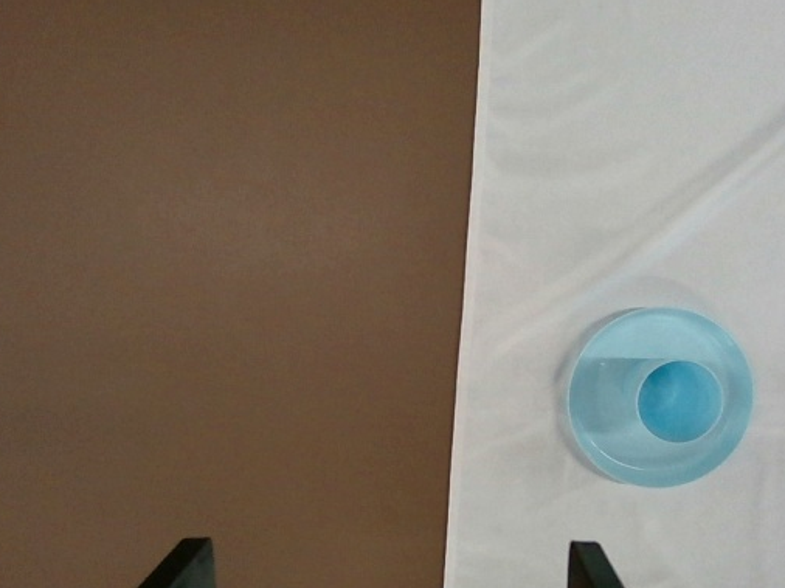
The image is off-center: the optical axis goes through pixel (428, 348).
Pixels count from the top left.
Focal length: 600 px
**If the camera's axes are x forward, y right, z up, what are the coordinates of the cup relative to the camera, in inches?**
(22.7, 9.5, -2.0)

